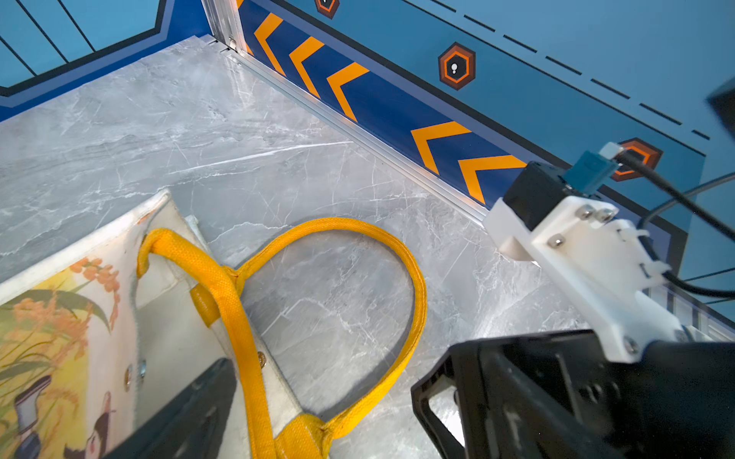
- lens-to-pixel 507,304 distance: 28.9 centimeters
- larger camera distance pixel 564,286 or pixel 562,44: pixel 562,44
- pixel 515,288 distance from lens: 29.9 centimeters
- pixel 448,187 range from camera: 39.9 centimeters
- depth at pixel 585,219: 11.7 centimeters
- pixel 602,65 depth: 22.7 centimeters
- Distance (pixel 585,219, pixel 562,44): 20.5 centimeters
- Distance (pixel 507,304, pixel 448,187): 18.0 centimeters
